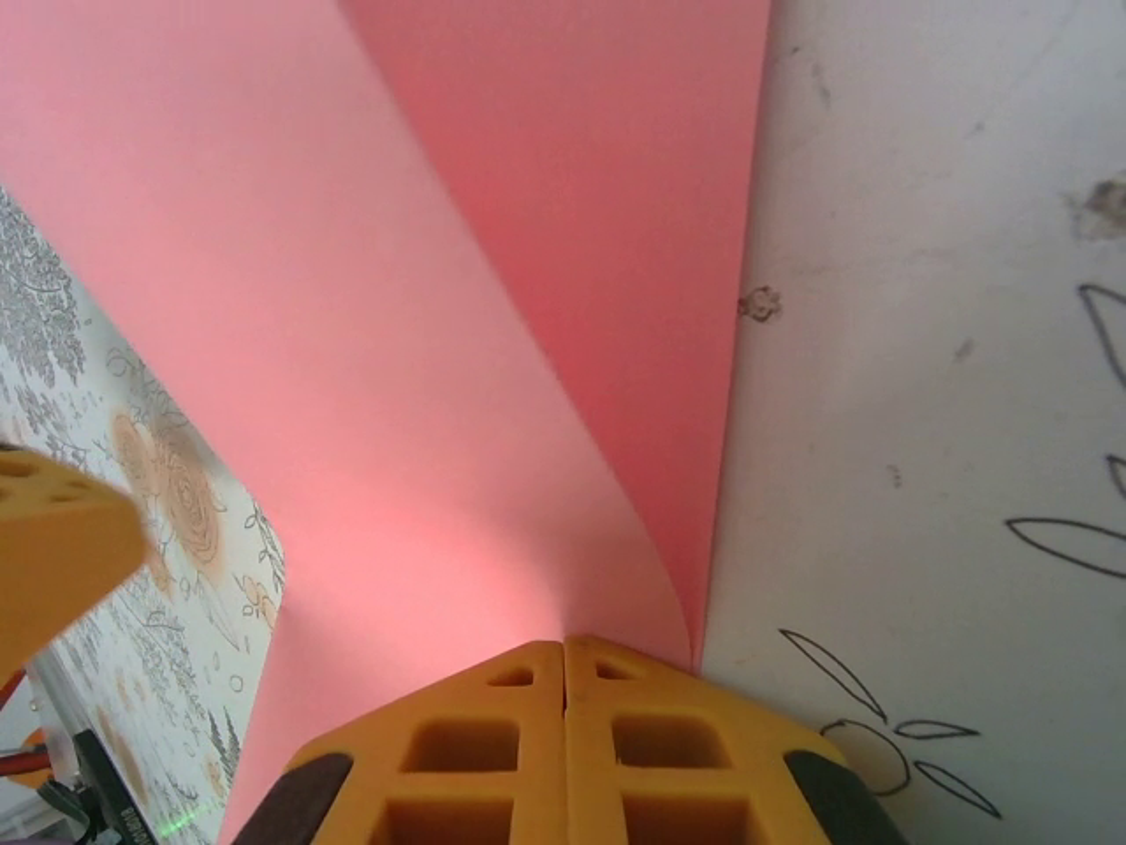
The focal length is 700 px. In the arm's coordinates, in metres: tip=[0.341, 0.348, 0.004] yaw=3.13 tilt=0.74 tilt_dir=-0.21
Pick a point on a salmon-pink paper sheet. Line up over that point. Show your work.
Salmon-pink paper sheet: at (412, 388)
Going straight down, the gripper lands at: (569, 674)
Error right in the image ≈ -0.023 m
Error up in the image ≈ 0.037 m
Image right, in the arm's axes = (cos(yaw), sin(yaw)) = (cos(3.13), sin(3.13)) = (-1.000, 0.012)
Image up, in the arm's axes = (-sin(yaw), cos(yaw)) = (-0.012, -1.000)
Move = error right × image right + error up × image up = -0.023 × (-1.000, 0.012) + 0.037 × (-0.012, -1.000) = (0.023, -0.037) m
Target = tip + move = (0.341, 0.348) + (0.023, -0.037) = (0.364, 0.311) m
Length of the move = √(0.023² + (-0.037)²) = 0.044 m
Lined up before moving (within 0.02 m)? 0.044 ≥ 0.02, so no
